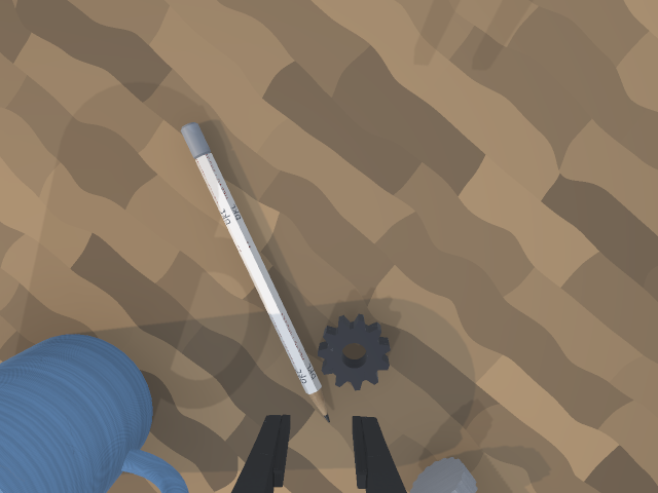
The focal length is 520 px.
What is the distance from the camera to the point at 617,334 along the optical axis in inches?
9.17

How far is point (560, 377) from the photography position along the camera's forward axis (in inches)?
9.33

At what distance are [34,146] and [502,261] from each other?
217 millimetres

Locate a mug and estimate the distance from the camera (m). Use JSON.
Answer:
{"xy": [76, 420], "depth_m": 0.194}

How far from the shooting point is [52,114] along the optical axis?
9.16 inches

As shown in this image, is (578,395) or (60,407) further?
(578,395)

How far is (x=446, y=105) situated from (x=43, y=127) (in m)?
0.180

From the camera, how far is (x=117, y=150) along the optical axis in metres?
0.233

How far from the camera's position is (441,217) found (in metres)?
0.230

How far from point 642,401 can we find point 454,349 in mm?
88

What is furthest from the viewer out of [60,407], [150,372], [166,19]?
[150,372]

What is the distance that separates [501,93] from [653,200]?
8.1 centimetres

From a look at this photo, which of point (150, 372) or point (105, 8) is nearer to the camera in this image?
point (105, 8)

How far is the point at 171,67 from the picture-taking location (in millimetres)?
227

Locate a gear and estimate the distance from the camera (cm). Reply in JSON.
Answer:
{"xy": [348, 365], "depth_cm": 23.2}

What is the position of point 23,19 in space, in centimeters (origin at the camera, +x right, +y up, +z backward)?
(-13.4, 10.0, -22.7)

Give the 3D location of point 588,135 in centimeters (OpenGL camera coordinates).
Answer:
(11.1, 4.8, -22.2)

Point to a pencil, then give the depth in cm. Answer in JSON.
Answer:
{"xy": [254, 263], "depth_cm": 22.9}

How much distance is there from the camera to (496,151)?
0.737 ft

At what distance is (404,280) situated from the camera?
23.5cm
